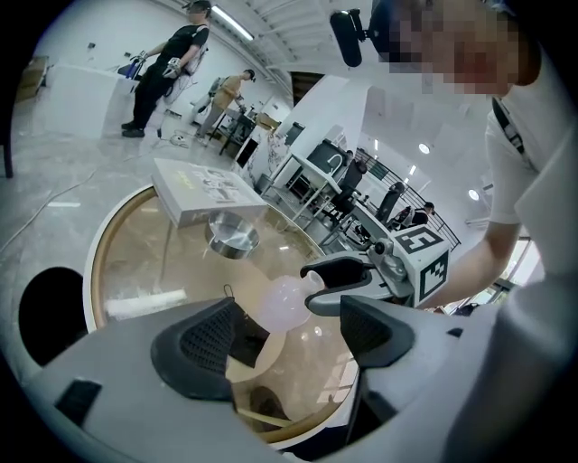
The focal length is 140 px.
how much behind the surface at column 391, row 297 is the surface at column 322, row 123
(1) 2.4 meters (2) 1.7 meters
(2)
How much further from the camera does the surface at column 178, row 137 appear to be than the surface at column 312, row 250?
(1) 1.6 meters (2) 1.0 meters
(2)
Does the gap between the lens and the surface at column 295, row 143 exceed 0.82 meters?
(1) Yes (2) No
(1)
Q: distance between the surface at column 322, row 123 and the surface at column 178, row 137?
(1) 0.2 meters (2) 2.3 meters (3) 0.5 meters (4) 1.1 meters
(2)
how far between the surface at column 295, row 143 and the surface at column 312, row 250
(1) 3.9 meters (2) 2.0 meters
(2)
